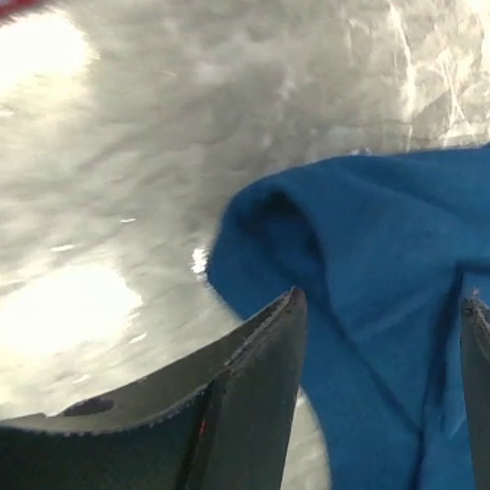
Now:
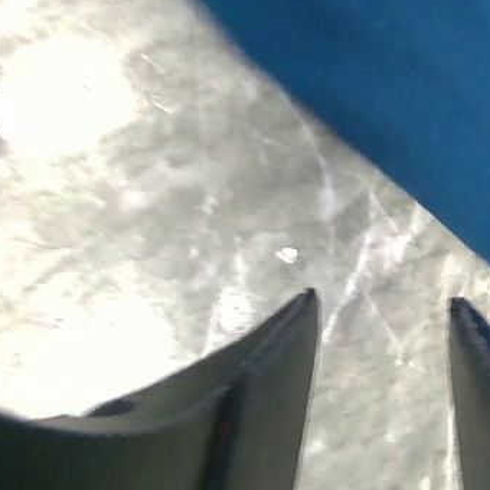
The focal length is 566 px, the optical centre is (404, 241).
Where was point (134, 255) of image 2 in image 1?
[197, 138]
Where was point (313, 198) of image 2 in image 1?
[395, 93]
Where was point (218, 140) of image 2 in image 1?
[302, 16]
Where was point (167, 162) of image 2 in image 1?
[247, 34]
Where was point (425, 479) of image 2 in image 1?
hidden
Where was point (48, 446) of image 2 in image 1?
on the gripper
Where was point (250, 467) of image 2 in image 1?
on the gripper
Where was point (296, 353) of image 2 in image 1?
on the gripper
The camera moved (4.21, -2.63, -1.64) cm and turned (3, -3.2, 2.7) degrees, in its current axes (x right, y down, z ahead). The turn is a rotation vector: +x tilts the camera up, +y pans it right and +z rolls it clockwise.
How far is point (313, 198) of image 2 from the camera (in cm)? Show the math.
In image 1: (395, 93)
Lens distortion: small
With the camera's turn undone = (395, 93) rotated by (-3, 3.2, -2.7) degrees = (420, 124)
Shift in x = 420 − 313 = 107 px
Pixels from centre = 420 − 404 = 16 px
Depth = (focal length × move right − pixels from centre × move ahead) ÷ shift = (566 × 4.21 − 16 × (-1.64)) ÷ 107 = (2382.86 − (-26.24)) ÷ 107 = 2409.1 ÷ 107 = 22.5 cm
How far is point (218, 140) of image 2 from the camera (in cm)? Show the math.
In image 1: (302, 16)
Lens distortion: small
With the camera's turn undone = (302, 16) rotated by (-3, 3.2, -2.7) degrees = (326, 56)
Shift in x = 326 − 218 = 108 px
Pixels from centre = 326 − 404 = -78 px
Depth = (focal length × move right − pixels from centre × move ahead) ÷ shift = (566 × 4.21 − (-78) × (-1.64)) ÷ 108 = (2382.86 − 127.92) ÷ 108 = 2254.94 ÷ 108 = 20.9 cm
